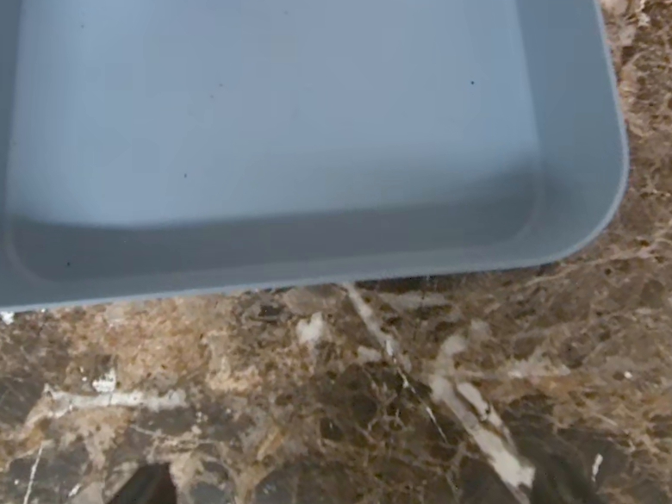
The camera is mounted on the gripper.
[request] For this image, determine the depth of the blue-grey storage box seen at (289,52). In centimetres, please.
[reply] Somewhere near 18.6 centimetres.
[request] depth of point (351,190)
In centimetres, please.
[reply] 18.0 centimetres.
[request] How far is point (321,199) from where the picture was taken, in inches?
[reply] I'd say 7.1 inches.
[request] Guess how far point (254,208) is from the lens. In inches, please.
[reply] Looks like 7.1 inches.
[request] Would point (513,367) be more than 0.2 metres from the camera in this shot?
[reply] No
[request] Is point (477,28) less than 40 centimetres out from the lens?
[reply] Yes
